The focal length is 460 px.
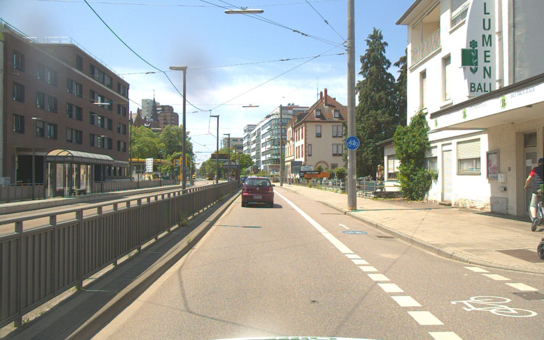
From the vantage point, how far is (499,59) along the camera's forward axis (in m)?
16.7

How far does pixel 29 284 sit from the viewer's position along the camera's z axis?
14.1 ft

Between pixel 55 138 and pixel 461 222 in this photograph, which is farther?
pixel 55 138

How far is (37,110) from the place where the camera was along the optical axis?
158ft

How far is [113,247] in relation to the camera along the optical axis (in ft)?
22.1

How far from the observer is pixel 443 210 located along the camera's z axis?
1868 centimetres

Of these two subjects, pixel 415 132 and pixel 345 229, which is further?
pixel 415 132

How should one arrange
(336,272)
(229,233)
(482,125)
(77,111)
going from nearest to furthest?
(336,272) → (229,233) → (482,125) → (77,111)

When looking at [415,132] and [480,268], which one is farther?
[415,132]

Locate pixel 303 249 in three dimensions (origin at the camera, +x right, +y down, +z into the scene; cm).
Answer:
(60, 171, 1001)

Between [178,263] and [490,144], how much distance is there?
1378 centimetres

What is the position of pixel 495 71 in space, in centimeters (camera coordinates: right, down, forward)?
(792, -328, 1651)

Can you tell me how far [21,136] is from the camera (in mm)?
44727

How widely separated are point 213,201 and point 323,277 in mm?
15601

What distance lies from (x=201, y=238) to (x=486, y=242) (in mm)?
6668

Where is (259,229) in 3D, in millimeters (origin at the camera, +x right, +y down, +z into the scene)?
(-512, 1777, 13619)

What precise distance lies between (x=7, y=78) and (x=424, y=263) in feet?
147

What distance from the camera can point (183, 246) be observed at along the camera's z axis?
9317 mm

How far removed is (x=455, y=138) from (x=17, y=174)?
45.3 metres

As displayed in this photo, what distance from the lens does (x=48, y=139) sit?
166 ft

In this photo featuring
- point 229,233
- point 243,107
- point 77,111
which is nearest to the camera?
point 229,233

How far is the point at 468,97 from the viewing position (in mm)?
16584

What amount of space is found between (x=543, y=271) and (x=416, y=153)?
17.5m
